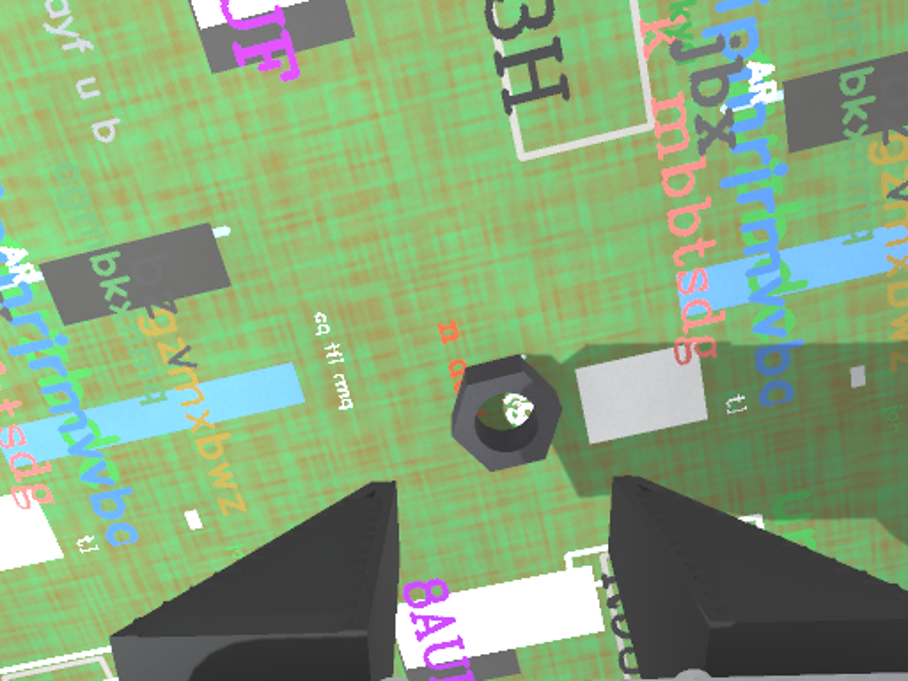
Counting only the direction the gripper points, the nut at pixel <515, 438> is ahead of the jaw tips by 5.7 cm.
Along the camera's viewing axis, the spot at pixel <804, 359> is 19.8 cm out.
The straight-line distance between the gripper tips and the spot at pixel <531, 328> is 6.7 cm.
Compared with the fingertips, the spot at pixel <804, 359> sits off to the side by 8.7 cm right.
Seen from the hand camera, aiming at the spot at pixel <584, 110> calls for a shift up.
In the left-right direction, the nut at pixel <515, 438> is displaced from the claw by 0.8 cm right.
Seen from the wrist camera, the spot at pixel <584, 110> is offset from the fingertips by 2.3 cm right.
